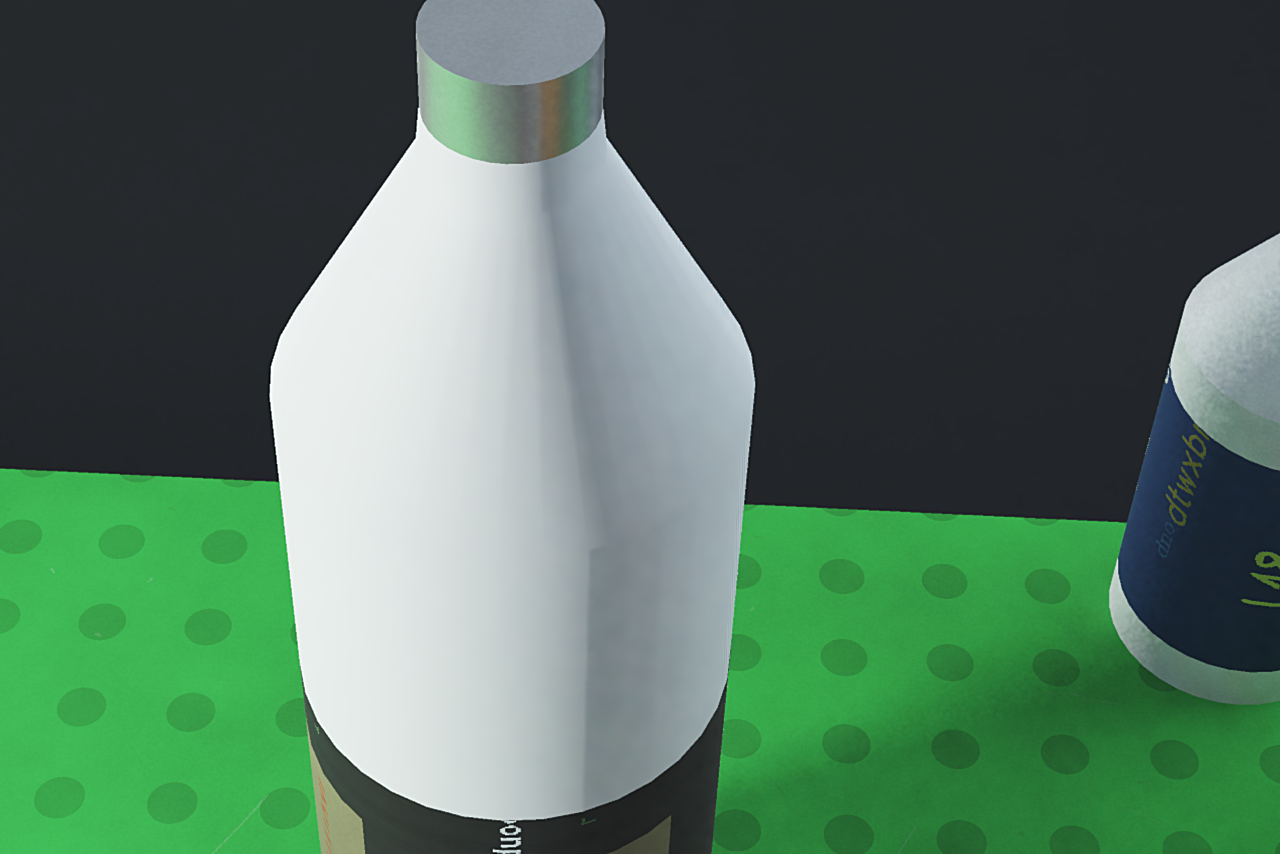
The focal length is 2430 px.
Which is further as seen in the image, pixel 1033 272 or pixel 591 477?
pixel 1033 272

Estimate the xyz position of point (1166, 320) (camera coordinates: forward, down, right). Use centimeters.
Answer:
(182.7, -8.0, 39.6)

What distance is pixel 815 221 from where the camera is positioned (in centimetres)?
189.2

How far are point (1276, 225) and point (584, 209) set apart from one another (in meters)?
1.596

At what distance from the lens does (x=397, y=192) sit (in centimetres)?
40.5

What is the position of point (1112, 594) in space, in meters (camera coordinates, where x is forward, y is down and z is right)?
(0.707, 0.049, 0.138)

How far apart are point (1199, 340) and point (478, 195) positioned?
0.945 ft

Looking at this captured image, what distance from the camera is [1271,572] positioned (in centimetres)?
64.6

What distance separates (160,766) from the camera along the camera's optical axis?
0.661 meters

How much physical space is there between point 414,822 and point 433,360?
0.115 m

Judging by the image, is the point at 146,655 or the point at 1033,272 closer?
the point at 146,655

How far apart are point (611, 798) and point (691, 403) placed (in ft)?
0.304

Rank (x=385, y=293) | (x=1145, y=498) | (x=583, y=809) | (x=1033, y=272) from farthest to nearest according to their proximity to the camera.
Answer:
(x=1033, y=272)
(x=1145, y=498)
(x=583, y=809)
(x=385, y=293)

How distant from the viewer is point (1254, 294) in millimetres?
612

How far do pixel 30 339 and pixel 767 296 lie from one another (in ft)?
1.790

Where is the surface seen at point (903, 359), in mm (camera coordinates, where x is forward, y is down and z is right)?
(1789, -50, 194)

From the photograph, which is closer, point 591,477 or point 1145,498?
point 591,477

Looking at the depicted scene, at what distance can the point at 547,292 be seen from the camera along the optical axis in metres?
0.398

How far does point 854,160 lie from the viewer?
1.944 m

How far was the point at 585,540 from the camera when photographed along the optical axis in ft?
1.355

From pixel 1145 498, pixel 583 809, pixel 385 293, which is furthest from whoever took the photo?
pixel 1145 498

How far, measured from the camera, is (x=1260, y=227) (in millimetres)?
1904

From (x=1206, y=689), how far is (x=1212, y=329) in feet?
0.391
